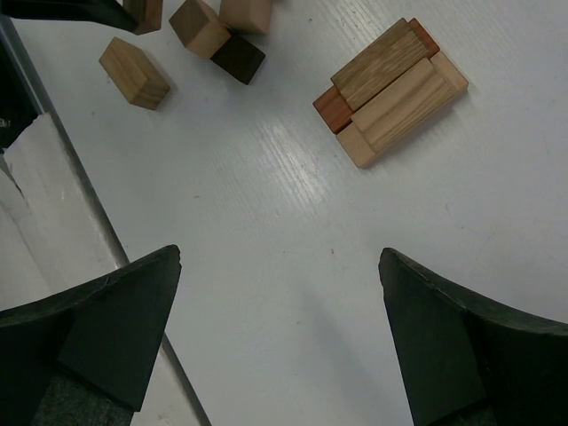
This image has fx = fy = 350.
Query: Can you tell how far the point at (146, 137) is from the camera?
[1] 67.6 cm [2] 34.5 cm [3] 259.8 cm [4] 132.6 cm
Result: [2]
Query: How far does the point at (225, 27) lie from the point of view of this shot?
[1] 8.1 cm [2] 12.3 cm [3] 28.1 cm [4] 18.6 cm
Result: [3]
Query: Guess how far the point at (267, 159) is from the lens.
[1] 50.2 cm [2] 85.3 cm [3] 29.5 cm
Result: [3]
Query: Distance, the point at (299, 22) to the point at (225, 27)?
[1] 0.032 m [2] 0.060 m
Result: [2]
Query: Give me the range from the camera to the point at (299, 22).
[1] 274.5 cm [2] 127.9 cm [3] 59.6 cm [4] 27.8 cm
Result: [4]
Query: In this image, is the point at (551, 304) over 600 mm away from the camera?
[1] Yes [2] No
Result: [2]
